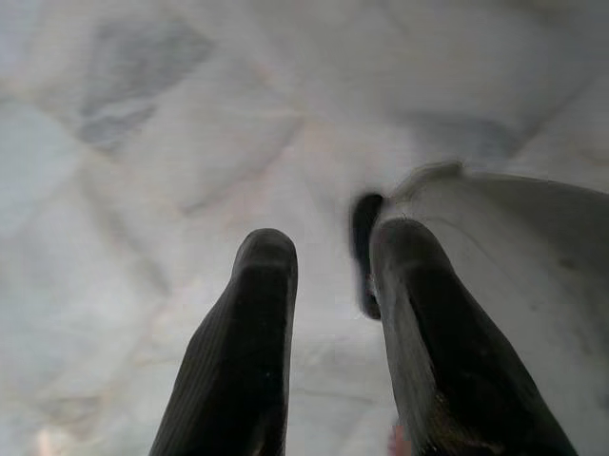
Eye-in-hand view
How far away does the point at <281, 97> sit from the point where this was shot? Reply in plain English. That's 58.9 centimetres.
Judging from the image, how far is the point at <68, 131> from the point at <352, 256>? Reply in plain English. I get 49.9 centimetres.
How far off is the point at <343, 351> from the point at <162, 303>? Reply in plain English. 31.1 centimetres
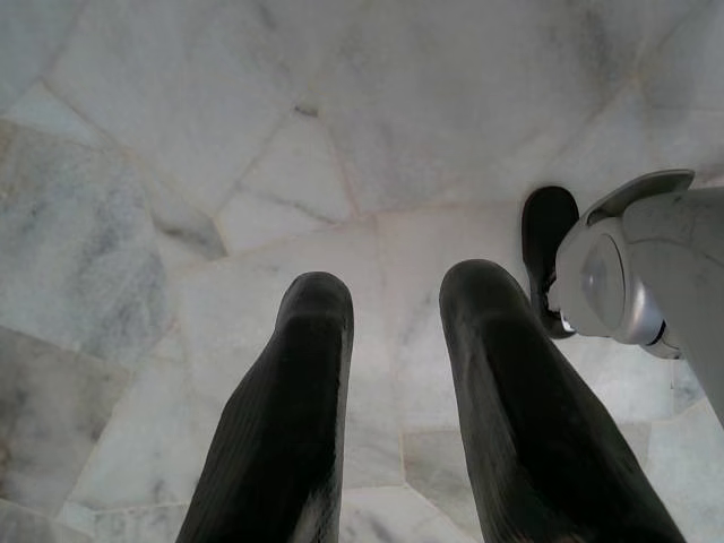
How far away does the point at <134, 126> sit from the point where this was shot? Reply in plain English. That's 64.7 centimetres.
Judging from the image, how far is the point at <23, 450> from the point at <132, 302>? Reply in plain English. I get 34.5 centimetres.
How far off is the point at <138, 277> from the point at <134, 126>? Reply in plain English. 21.9 centimetres
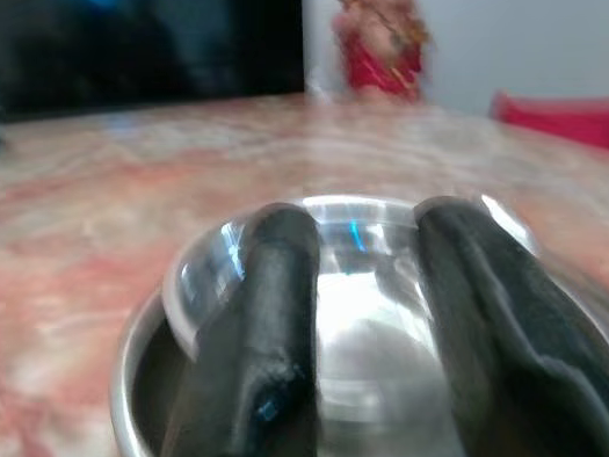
How far away does the point at <533, 209> sit from the point where this was shot? Reply in plain English. That's 41.1 centimetres.
Judging from the image, how far is the point at <38, 401> from the point at <0, 355>? Reply in plain English. I get 5.0 centimetres.
How far off is the point at <440, 166> from the point at <223, 181>? Reply in plain English. 24.4 centimetres
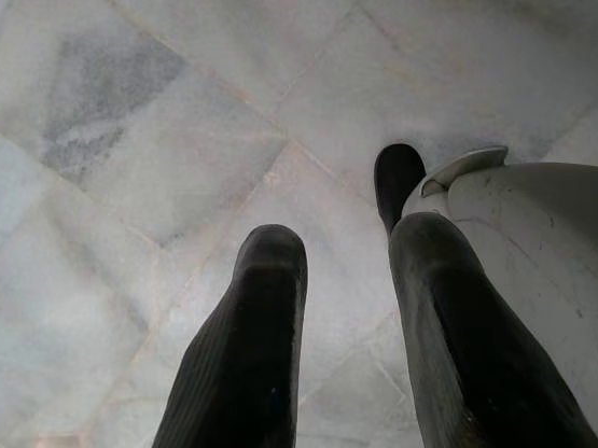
How far away does the point at <99, 363> sit from the point where this was shot? Reply in plain English. That's 70.4 centimetres.
Judging from the image, how far is the point at <333, 155> from the point at <129, 73>? Reply in plain English. I get 30.8 centimetres.
How far off is the point at <196, 106> from the point at <357, 269>? Reply in plain English. 32.3 centimetres
